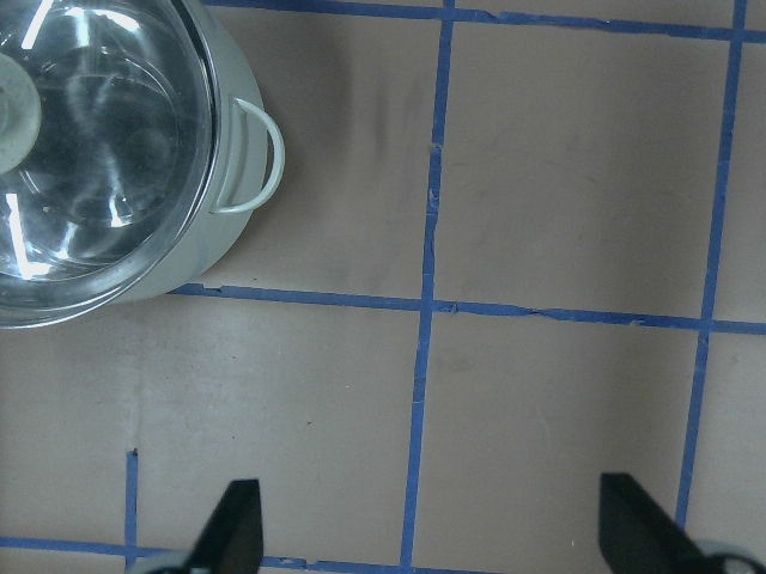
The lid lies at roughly 376 mm from the camera.
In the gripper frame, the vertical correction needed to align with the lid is 159 mm up.
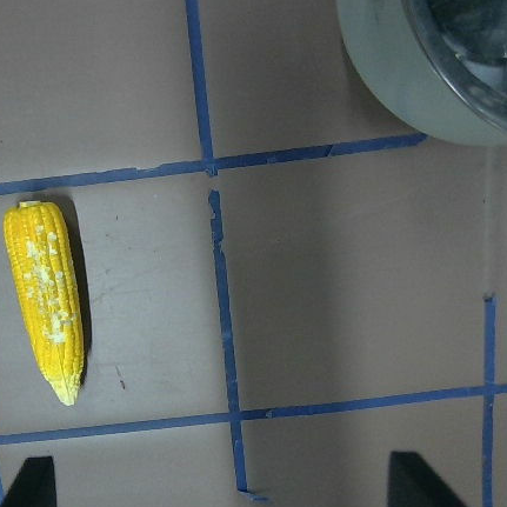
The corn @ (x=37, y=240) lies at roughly 433 mm from the camera.
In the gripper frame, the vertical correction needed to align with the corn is 51 mm up.
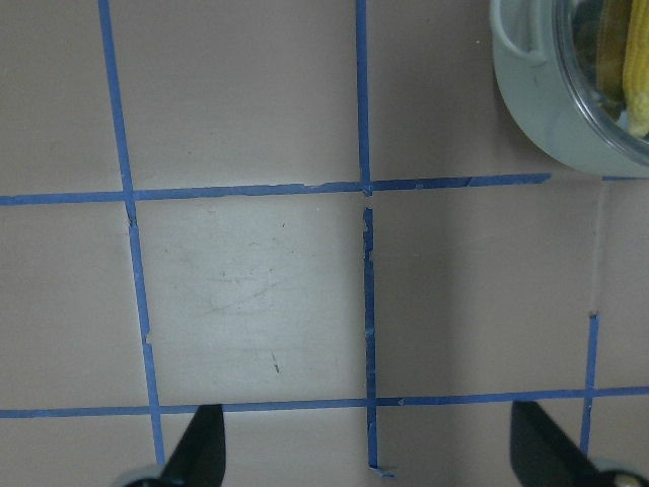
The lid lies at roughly 390 mm from the camera.
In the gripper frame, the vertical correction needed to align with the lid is 207 mm up.
